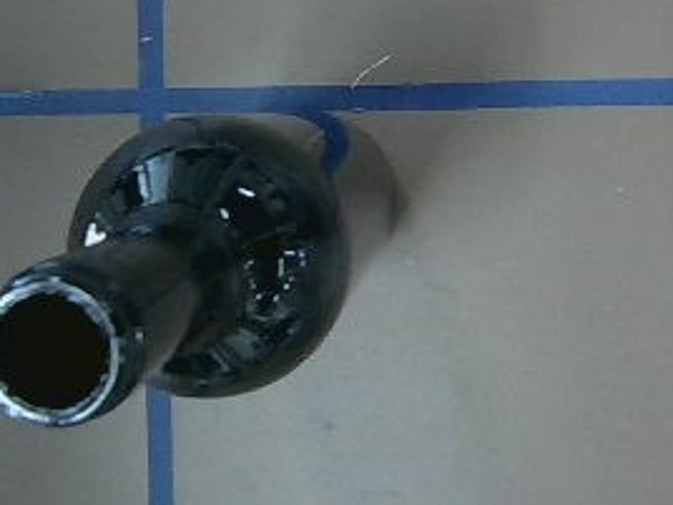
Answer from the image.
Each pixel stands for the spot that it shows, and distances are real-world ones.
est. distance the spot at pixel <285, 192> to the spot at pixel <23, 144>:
0.205 meters
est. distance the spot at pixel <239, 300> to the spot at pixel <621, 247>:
0.203 meters
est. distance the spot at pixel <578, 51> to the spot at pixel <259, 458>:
0.199 meters
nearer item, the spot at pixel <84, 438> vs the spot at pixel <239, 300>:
the spot at pixel <239, 300>
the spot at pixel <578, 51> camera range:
0.422 meters
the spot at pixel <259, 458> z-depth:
0.465 meters
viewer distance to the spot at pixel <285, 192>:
0.289 meters
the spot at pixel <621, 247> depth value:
0.431 meters
